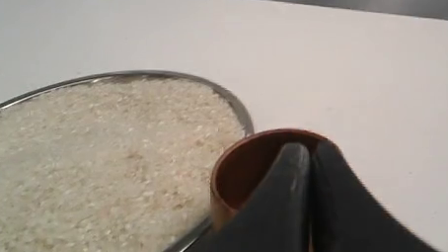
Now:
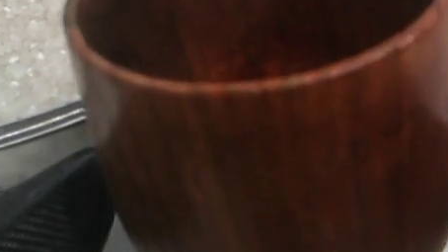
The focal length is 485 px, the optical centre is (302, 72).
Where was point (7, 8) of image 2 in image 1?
[90, 204]
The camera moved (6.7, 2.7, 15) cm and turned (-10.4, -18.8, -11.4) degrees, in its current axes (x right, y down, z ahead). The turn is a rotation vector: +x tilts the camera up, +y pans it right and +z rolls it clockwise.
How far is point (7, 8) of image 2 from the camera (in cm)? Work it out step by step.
Match in image 1: (90, 204)
Lens distortion: small
With the camera's turn undone = (90, 204) rotated by (10.4, 18.8, 11.4) degrees = (253, 81)
Shift in x = 253 - 7 = 246 px
Pixels from centre = 253 - 302 = -49 px
Depth = (focal length · move right - pixels from centre · move ahead) / shift = (485 · 6.7 - (-49) · 15) / 246 = (3249.5 - (-735)) / 246 = 3984.5 / 246 = 16.2 cm
